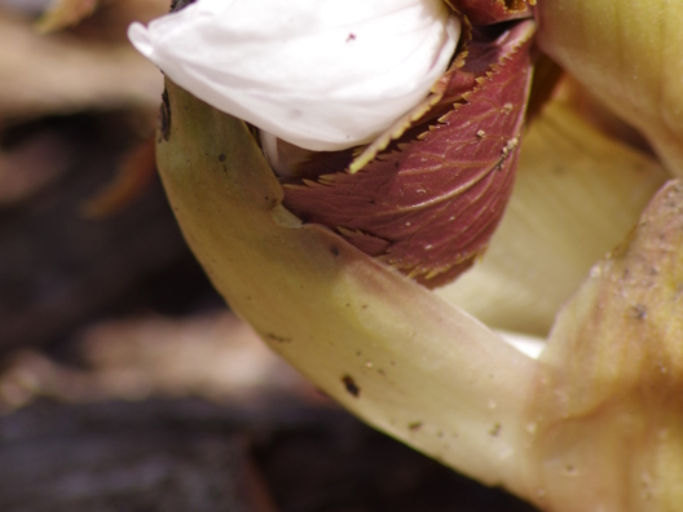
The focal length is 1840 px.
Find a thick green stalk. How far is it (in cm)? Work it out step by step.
Position in the image: (344, 305)
Edges: (157, 142), (527, 472)
Apparent span = √((527 − 157)² + (472 − 142)²) = 496 px
Actual span ≈ 4.6 cm
Depth = focal length × actual span ÷ apparent span = 1840 × 4.6 ÷ 496 = 17.1 cm
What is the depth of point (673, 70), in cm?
17.0
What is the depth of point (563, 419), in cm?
17.6
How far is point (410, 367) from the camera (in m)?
0.172
